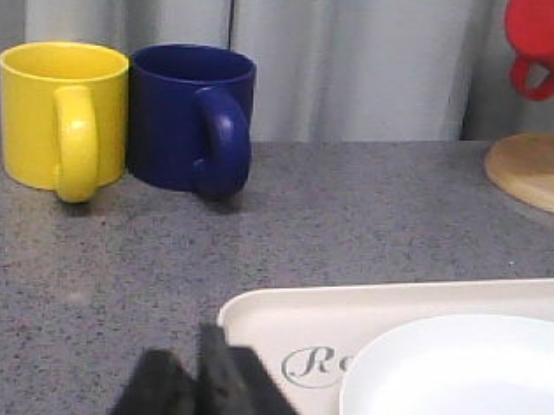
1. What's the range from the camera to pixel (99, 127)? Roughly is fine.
Roughly 56 cm from the viewpoint.
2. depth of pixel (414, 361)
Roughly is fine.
The depth is 43 cm.
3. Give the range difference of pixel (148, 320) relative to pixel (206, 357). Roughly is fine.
It's 33 cm farther away.
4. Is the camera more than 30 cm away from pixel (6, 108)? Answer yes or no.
Yes
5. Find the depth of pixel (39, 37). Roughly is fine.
The camera is 62 cm from pixel (39, 37).
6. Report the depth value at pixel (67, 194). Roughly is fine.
54 cm from the camera.
